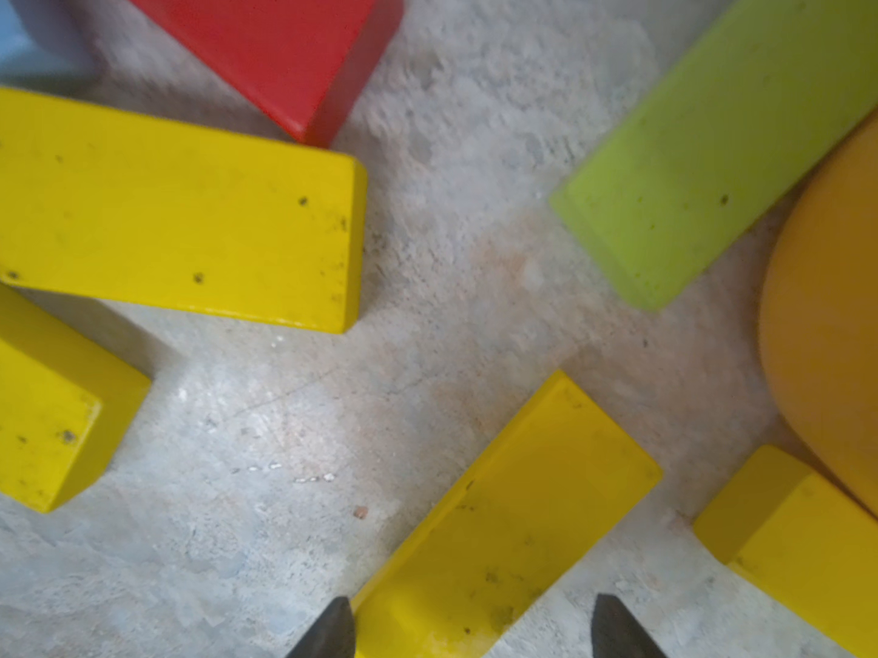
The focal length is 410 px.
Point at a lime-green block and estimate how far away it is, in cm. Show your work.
Location: (800, 61)
Opposite edges: (679, 62), (795, 182)
Size in pixels = √((795 - 679)² + (182 - 62)²) = 167 px
Actual size ≈ 3.0 cm
Depth = focal length × actual size / size in pixels = 410 × 3.0 / 167 = 7.4 cm
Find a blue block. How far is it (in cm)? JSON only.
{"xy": [3, 38], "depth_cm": 6.3}
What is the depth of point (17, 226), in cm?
7.0
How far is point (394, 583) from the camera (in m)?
0.093
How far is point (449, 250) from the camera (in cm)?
8.9
